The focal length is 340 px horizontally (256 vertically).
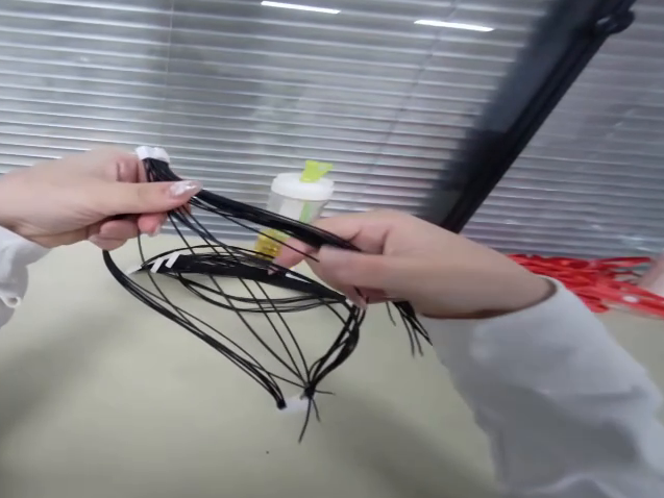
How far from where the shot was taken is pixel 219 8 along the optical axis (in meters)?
0.411

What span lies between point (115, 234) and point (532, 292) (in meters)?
0.197

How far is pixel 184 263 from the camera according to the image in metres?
0.439

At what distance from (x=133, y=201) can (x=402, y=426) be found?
0.339m

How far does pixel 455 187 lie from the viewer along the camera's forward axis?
2.362ft

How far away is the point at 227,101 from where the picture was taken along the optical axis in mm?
483

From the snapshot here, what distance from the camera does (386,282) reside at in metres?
0.182

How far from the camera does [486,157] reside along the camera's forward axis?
2.235ft

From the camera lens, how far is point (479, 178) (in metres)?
0.702

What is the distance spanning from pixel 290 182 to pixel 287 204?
1.70 inches

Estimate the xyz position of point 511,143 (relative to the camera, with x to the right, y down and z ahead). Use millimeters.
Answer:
(245, -216, 670)

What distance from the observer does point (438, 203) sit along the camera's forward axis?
743mm

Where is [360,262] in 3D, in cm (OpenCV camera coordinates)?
(1.1, 0.8, 17.5)

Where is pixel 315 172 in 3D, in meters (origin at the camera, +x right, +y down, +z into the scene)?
(-0.022, -0.150, 0.531)

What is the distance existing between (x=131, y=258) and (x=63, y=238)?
31.4 cm

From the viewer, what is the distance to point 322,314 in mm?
466

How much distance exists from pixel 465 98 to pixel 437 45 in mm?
110
